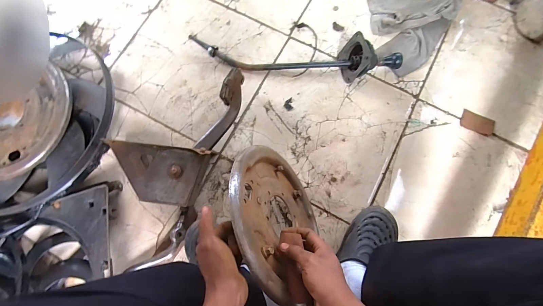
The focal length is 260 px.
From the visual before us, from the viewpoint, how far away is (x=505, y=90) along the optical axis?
704 mm

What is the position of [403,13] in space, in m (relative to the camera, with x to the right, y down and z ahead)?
(0.366, -0.386, 0.720)

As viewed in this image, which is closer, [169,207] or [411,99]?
[169,207]

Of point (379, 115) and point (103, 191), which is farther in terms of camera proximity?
point (379, 115)

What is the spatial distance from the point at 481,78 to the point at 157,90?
87.9 cm

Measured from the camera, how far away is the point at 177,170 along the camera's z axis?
0.589 metres

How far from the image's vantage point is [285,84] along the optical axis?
0.711 m

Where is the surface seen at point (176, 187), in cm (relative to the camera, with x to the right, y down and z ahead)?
(-21.7, 8.0, 59.6)

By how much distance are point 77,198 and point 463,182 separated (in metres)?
0.944

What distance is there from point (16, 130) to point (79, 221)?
23.8 cm

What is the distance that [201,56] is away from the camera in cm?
72.4

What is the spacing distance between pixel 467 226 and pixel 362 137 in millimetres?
336

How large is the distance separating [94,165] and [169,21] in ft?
1.433

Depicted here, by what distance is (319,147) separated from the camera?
2.237 ft

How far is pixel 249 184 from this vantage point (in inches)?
18.11

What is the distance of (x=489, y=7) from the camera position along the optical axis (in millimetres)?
747

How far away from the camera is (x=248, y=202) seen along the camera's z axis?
43.5cm

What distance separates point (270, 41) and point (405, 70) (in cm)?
38.2

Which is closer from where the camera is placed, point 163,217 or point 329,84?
point 163,217

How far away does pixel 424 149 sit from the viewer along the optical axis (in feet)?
2.229

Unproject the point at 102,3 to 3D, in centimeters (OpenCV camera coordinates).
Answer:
(-47.6, -42.1, 73.0)
